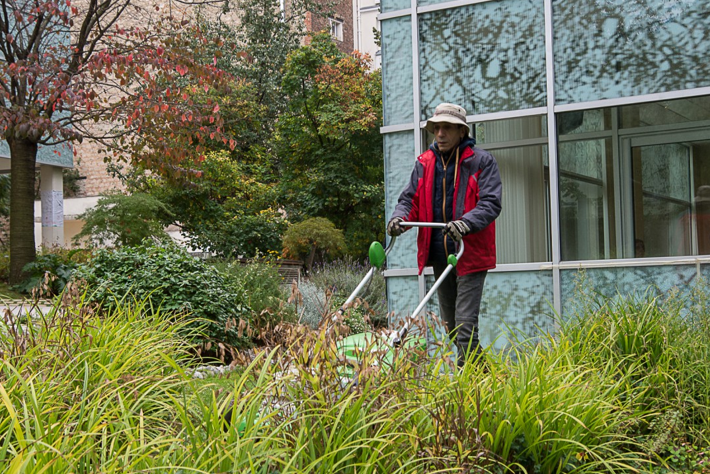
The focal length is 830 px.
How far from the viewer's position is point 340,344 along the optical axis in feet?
13.5

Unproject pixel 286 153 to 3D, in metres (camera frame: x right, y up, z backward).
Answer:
(-1.66, 2.02, -20.08)

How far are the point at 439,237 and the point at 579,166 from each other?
238 cm

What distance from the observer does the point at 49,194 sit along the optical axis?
1607 centimetres

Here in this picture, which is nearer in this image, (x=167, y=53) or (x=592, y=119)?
(x=592, y=119)

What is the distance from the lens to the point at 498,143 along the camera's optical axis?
739cm

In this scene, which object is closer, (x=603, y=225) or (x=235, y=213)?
(x=603, y=225)

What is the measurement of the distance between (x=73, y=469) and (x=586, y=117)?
5615 mm

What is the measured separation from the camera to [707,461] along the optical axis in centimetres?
339

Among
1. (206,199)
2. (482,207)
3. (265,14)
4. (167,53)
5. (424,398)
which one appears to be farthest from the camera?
(265,14)

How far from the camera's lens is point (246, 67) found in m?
22.3

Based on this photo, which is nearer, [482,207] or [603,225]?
[482,207]

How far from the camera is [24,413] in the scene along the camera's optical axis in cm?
262

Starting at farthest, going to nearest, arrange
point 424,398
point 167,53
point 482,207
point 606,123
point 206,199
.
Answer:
point 206,199, point 167,53, point 606,123, point 482,207, point 424,398

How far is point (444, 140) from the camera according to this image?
5114mm

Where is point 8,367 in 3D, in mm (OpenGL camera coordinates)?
(-1350, -510, -3217)

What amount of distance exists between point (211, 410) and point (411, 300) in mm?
4836

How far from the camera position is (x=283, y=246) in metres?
16.5

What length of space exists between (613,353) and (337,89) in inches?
597

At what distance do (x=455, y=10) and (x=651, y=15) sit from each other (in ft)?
5.50

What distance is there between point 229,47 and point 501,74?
15.9 meters

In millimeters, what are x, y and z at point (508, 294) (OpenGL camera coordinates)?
(1296, -485, -6969)

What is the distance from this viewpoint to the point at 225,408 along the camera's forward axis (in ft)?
9.37
